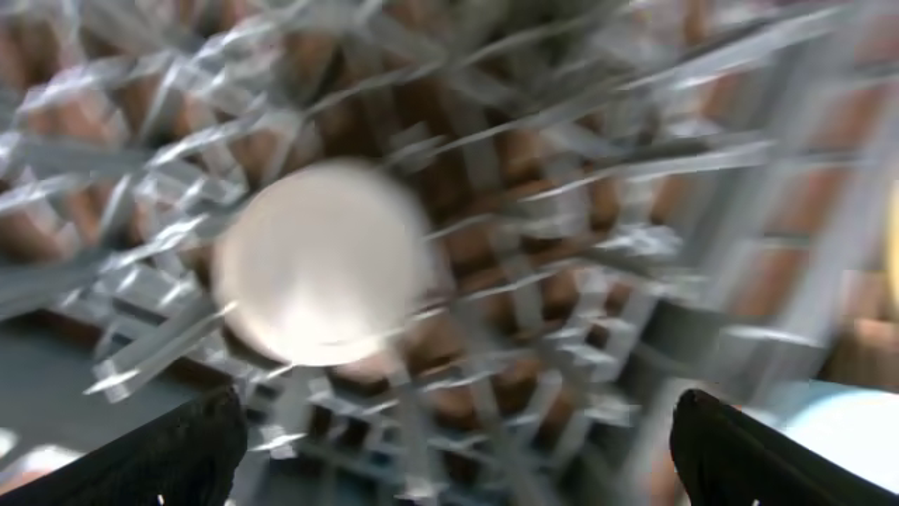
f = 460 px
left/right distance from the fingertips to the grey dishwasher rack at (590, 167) From here, 2.8 in to the right.
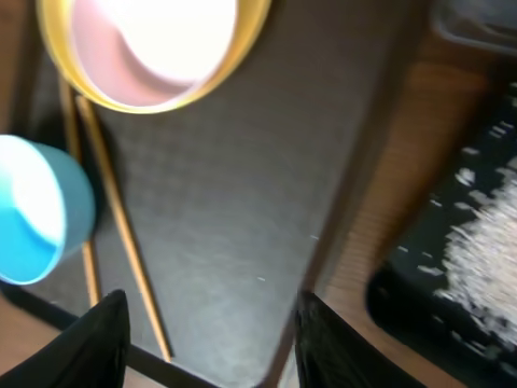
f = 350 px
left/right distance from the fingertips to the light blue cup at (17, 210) From here, 7.3 in to the left.
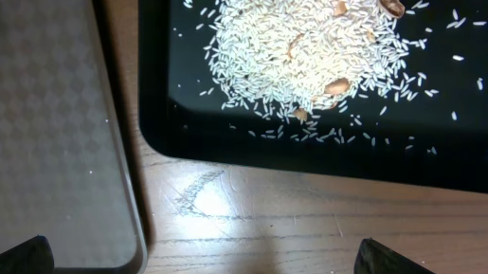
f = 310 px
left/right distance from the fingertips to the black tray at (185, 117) From here, 0.5 in to the left.
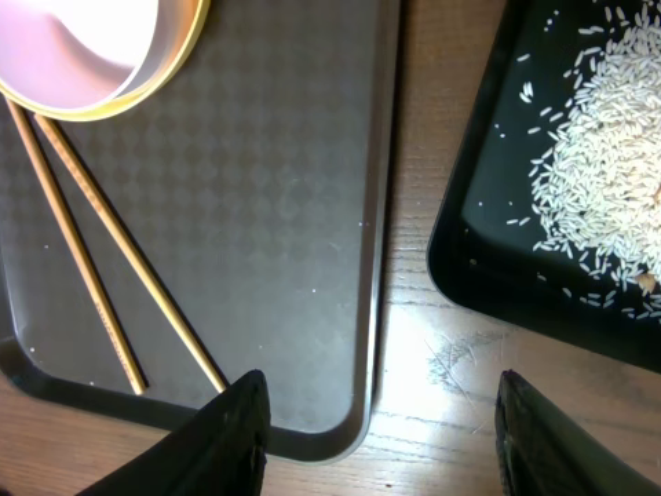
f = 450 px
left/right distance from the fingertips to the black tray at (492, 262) From here, 2.5 in to the right.
